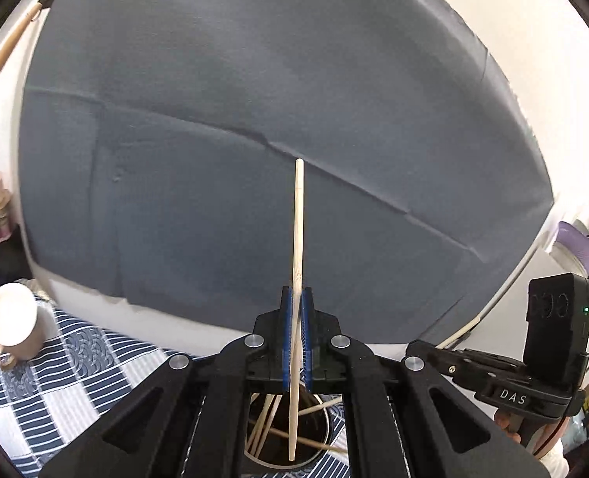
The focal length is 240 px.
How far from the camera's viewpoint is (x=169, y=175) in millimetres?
229

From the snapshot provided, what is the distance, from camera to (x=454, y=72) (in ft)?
0.66

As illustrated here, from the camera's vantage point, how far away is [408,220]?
1.040ft

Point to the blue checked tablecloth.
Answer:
(61, 379)

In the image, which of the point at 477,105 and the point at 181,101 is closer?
the point at 181,101

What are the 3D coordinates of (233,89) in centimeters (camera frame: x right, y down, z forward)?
(-5.9, -14.2, 19.3)

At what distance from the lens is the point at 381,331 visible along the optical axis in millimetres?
486

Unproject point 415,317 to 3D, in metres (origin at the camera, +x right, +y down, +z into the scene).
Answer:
(0.279, 0.181, 0.484)

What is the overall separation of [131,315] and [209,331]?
0.15m

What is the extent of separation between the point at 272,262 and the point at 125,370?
0.893ft

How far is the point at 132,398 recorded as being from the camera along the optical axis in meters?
0.05

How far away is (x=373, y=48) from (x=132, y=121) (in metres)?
0.27

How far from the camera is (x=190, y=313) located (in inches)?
13.98

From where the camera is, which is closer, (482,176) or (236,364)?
(236,364)

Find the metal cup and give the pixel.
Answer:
[288,430]

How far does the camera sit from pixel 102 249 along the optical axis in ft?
0.86

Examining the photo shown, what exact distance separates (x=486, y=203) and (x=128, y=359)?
637 mm

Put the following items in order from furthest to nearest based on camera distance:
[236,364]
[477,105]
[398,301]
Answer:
[398,301], [477,105], [236,364]

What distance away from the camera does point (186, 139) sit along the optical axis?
211 mm
